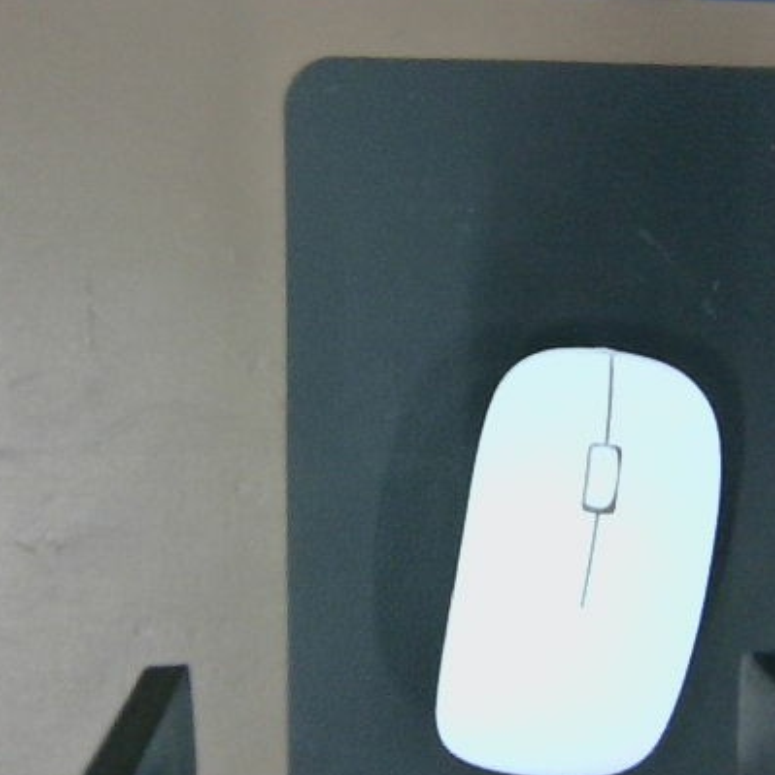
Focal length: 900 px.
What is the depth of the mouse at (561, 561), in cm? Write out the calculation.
Physical size ≈ 5.8 cm
Endpoints: (461, 544), (706, 586)
Size in the image = √((706 - 461)² + (586 - 544)²) = 249 px
Depth = focal length · physical size / size in the image = 900 · 5.8 / 249 = 21.0 cm
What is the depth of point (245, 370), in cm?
22.0
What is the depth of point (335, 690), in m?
0.240
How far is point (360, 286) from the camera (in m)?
0.215
